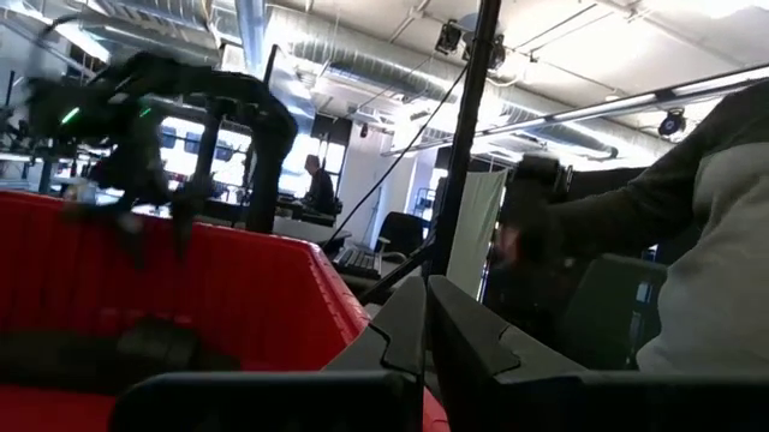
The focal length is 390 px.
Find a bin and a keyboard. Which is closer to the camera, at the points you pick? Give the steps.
Bin: pixel (255, 289), depth ≈ 59.6 cm
Keyboard: pixel (356, 262), depth ≈ 124.9 cm
Comparison: 59.6 < 124.9
Closer: bin
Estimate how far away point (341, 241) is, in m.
1.574
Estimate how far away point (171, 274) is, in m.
0.565
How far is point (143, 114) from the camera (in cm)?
48.2
